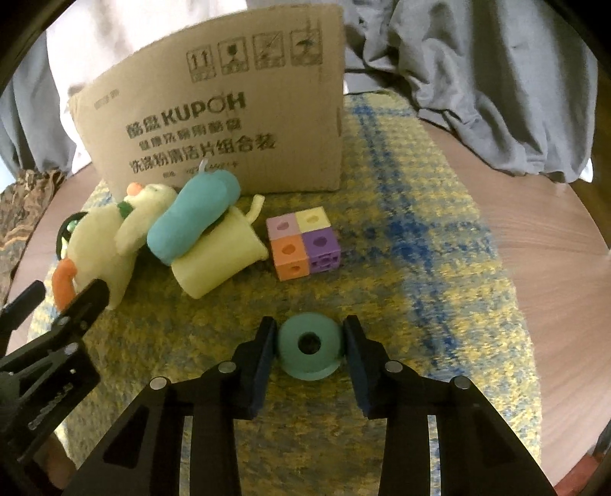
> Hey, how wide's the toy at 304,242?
Side to side, the width of the toy at 304,242 is about 3.9 cm.
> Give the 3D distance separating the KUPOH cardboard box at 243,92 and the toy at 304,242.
A string stretched from the KUPOH cardboard box at 243,92 to the toy at 304,242 would measure 10.5 cm.
